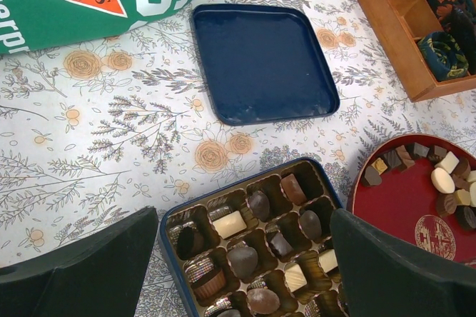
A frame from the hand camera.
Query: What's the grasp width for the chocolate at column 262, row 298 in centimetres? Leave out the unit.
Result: 2.4
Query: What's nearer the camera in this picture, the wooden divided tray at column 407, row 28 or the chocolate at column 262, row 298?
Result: chocolate
